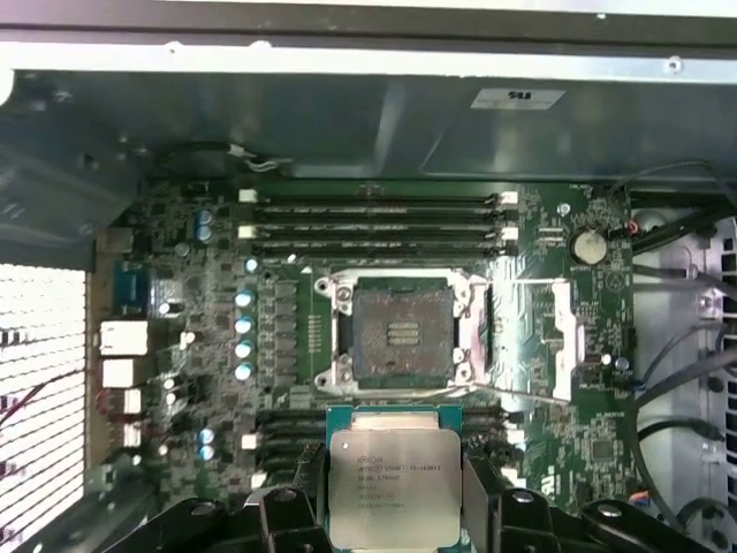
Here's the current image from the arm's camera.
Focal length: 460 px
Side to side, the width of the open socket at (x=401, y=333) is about 3.5 inches.
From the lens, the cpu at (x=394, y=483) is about 5.8 inches away.
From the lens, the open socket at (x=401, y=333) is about 10.6 inches away.
